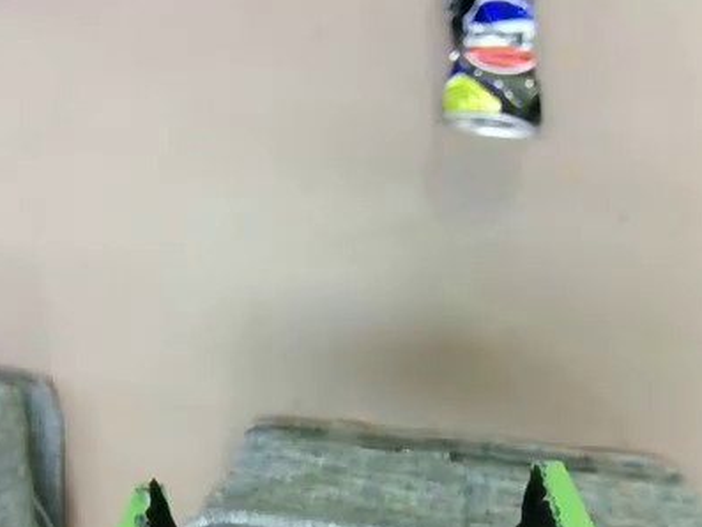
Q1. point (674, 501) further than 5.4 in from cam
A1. yes

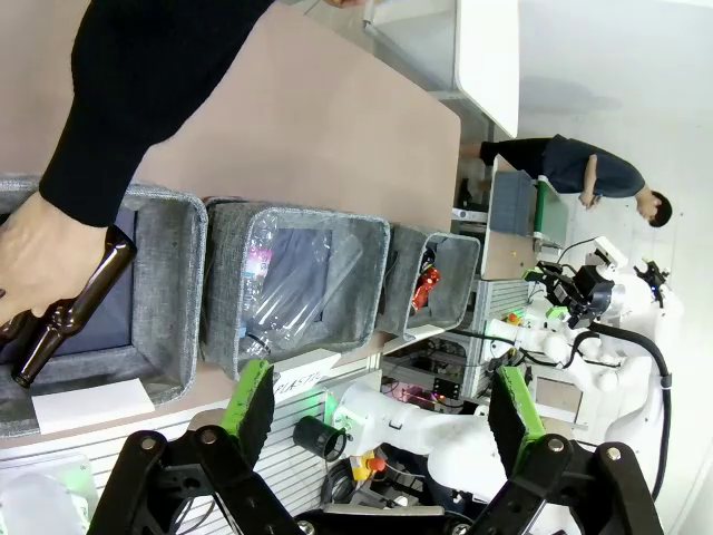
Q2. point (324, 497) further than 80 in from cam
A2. no

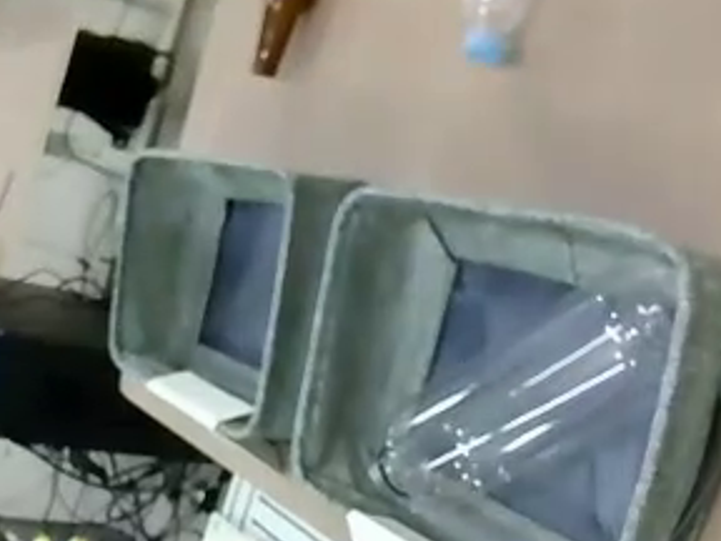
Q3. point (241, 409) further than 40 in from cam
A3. no

